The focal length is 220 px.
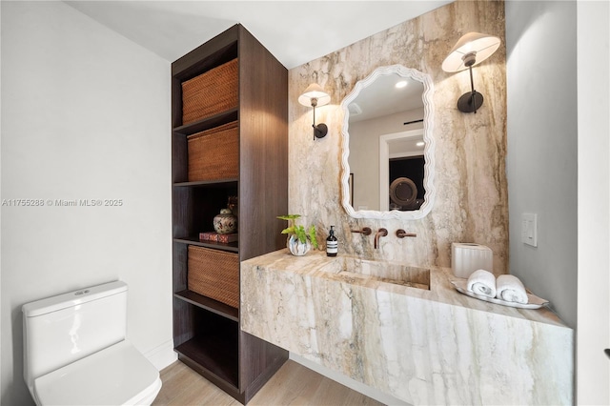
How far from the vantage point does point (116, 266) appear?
1438 millimetres

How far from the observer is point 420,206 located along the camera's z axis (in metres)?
1.32

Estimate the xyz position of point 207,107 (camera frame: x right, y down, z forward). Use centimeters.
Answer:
(-73, -72, 164)

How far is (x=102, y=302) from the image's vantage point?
1245 mm

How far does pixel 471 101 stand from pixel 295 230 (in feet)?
4.08

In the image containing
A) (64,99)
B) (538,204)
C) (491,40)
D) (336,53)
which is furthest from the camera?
(336,53)

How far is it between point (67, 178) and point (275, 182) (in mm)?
1200

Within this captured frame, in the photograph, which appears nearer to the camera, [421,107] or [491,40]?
[491,40]

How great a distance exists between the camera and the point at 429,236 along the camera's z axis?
4.32ft

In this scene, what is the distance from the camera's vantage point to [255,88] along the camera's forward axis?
4.84 ft

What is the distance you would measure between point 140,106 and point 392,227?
1952mm

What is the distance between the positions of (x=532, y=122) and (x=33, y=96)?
92.5 inches

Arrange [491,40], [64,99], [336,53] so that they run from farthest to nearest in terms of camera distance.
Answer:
[336,53] > [64,99] > [491,40]

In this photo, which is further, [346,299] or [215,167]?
[215,167]

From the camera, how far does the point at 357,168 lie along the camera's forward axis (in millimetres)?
1521

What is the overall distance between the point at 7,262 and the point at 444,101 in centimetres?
242

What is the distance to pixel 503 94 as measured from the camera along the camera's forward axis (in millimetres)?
1145

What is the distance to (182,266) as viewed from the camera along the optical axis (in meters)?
1.83

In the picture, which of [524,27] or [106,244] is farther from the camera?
[106,244]

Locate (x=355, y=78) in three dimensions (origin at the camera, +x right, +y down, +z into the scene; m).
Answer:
(0.35, -0.87, 1.54)

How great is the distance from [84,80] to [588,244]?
2.38 meters

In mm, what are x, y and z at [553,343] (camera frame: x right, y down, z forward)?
(769, 436, 677)

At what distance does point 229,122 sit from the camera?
65.3 inches
